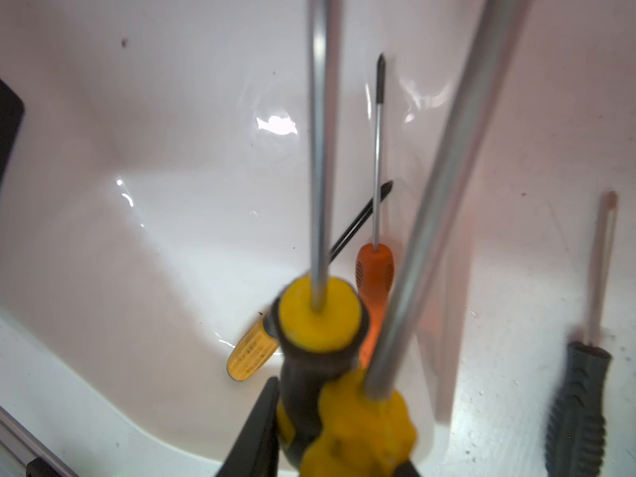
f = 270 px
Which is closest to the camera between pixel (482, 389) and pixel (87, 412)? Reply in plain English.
That's pixel (482, 389).
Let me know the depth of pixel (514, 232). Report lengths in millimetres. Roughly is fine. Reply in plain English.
147 millimetres or so.
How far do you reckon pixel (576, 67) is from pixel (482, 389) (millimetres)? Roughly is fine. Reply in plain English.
It's about 169 millimetres.
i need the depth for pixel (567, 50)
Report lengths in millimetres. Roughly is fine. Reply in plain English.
Its depth is about 134 millimetres.
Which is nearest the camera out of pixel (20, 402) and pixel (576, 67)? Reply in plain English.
Pixel (576, 67), it seems.
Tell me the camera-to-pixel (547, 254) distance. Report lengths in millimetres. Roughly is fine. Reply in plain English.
The depth is 142 millimetres.
